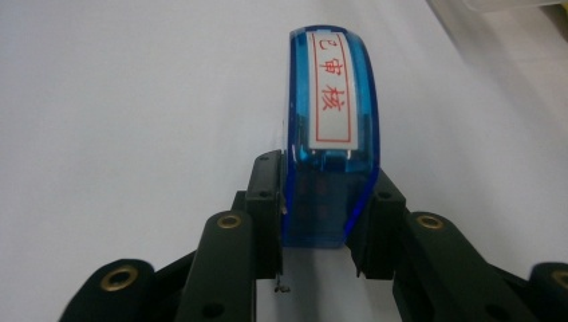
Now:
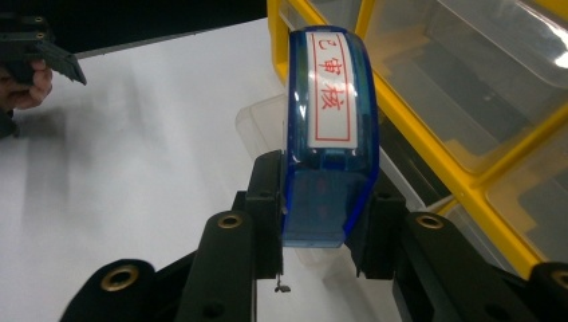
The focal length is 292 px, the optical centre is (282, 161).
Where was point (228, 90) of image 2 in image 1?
out of view
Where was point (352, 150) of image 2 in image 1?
moved
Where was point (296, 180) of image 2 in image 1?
on the gripper
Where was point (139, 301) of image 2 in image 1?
on the gripper
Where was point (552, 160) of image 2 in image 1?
out of view
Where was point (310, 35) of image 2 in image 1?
moved
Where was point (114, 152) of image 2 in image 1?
out of view
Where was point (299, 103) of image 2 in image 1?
moved
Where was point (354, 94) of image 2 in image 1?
moved
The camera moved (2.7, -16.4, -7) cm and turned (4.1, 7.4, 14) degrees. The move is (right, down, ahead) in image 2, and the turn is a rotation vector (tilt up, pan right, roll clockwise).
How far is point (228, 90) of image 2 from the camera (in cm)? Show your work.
Match in image 1: out of view, so can't triangulate
Estimated depth: about 35.9 cm
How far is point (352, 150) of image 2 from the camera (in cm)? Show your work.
Match in image 1: it moved, so can't triangulate
Estimated depth: about 7.1 cm
